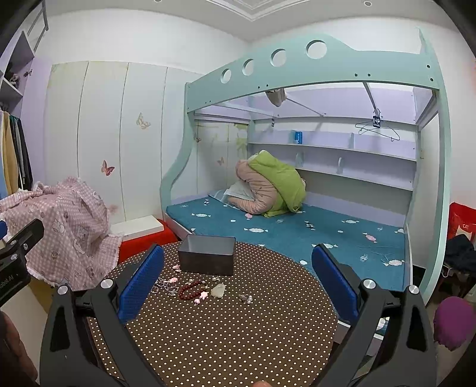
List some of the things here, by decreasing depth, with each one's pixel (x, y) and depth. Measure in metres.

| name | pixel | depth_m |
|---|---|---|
| blue can | [298, 136] | 1.733 |
| green blanket | [289, 185] | 1.537 |
| clothes hanger | [365, 127] | 1.273 |
| teal bunk bed | [376, 243] | 0.978 |
| dark gray box | [202, 254] | 0.426 |

